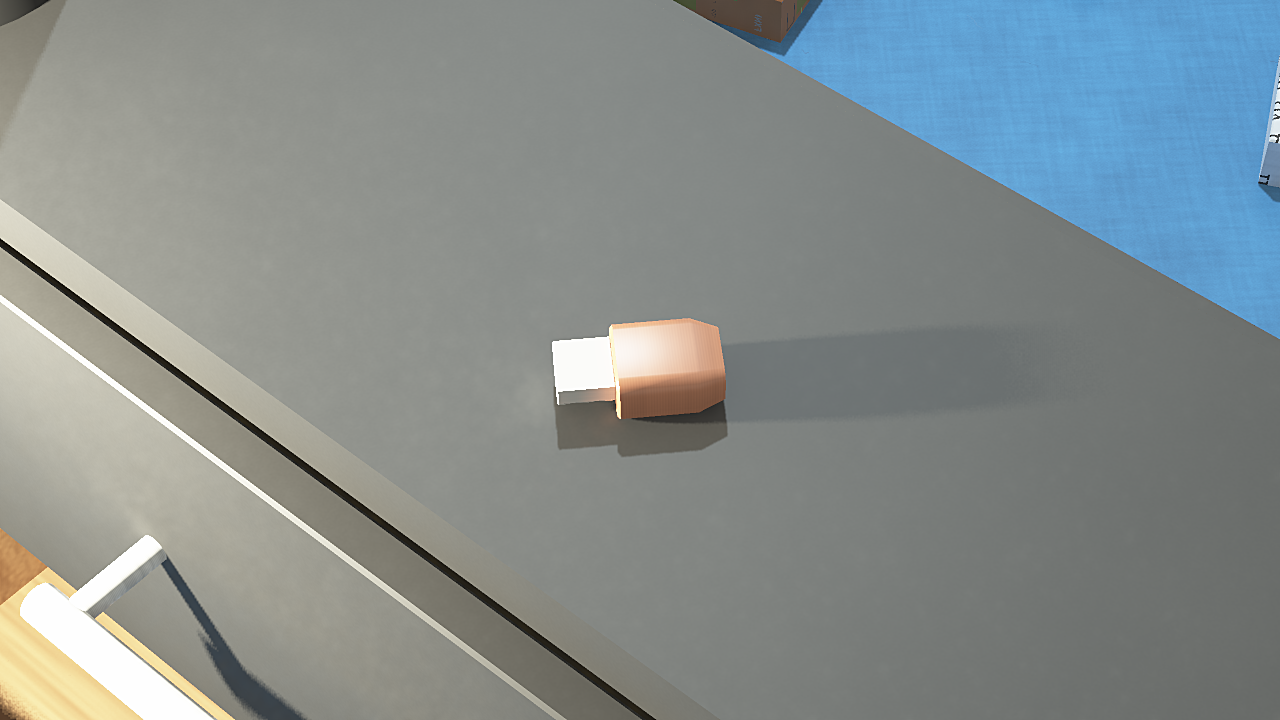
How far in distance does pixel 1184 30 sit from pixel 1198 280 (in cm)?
15.3

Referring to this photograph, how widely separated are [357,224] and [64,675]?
343mm

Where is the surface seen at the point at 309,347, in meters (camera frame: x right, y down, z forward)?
(-0.074, -0.003, 0.526)

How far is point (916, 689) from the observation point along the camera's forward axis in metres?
0.47

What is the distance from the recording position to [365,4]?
60.0cm

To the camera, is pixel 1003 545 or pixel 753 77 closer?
pixel 1003 545

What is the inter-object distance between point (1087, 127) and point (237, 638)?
1.813 feet

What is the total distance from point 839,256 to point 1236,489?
105 mm

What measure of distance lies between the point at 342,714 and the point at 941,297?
17.8cm

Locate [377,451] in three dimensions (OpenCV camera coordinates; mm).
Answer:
(-56, 20, 507)

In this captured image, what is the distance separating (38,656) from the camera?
2.745ft

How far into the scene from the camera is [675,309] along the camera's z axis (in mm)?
532

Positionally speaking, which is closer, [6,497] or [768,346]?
[768,346]

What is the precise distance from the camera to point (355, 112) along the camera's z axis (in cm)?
57.5

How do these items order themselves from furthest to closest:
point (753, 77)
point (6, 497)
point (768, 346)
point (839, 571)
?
point (6, 497)
point (753, 77)
point (768, 346)
point (839, 571)

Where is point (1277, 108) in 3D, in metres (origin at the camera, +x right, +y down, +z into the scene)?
(0.269, -0.106, 0.998)

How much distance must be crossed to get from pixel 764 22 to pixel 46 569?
1.339 ft

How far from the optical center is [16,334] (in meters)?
0.57

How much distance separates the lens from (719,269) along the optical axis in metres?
0.54

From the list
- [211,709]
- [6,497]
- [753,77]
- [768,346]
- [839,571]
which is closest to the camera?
[839,571]

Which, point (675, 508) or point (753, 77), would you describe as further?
point (753, 77)

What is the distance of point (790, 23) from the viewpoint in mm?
1071

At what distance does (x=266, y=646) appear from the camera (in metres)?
0.58
